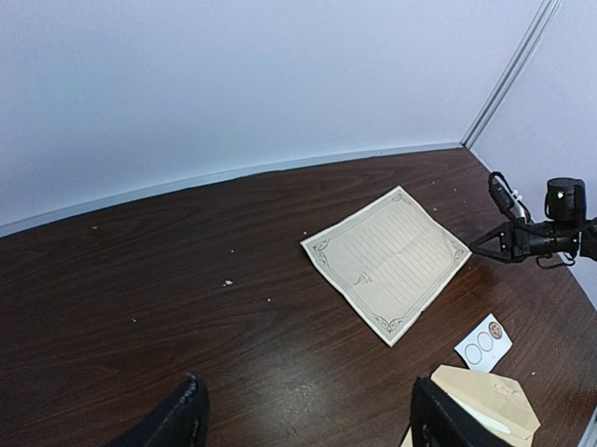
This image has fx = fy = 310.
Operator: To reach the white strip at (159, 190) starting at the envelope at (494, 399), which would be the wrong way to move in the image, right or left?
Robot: right
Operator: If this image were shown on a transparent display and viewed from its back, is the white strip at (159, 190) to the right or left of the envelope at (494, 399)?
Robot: right
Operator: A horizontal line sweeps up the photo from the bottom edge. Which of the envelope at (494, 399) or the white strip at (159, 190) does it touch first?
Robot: the envelope
